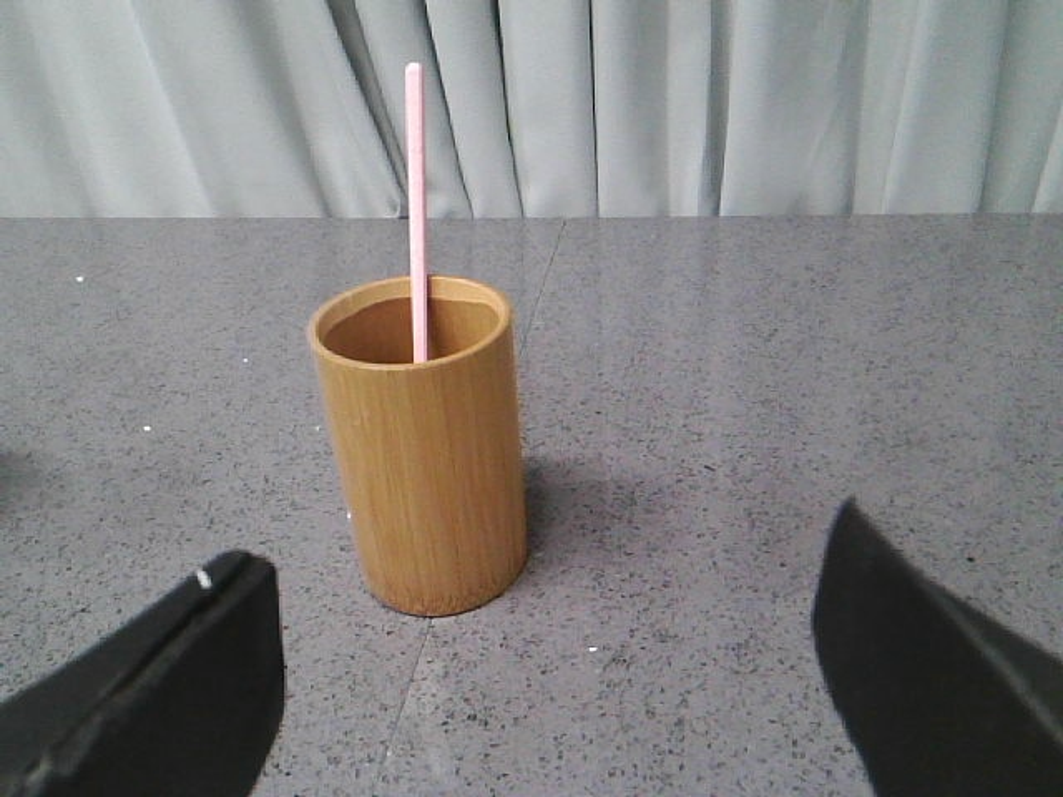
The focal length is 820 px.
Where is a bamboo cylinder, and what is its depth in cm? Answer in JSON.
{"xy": [426, 432], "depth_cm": 30.8}
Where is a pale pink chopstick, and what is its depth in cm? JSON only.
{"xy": [416, 75], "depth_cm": 33.8}
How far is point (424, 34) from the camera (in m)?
0.688
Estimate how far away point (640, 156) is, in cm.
71.4
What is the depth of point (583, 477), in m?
0.437
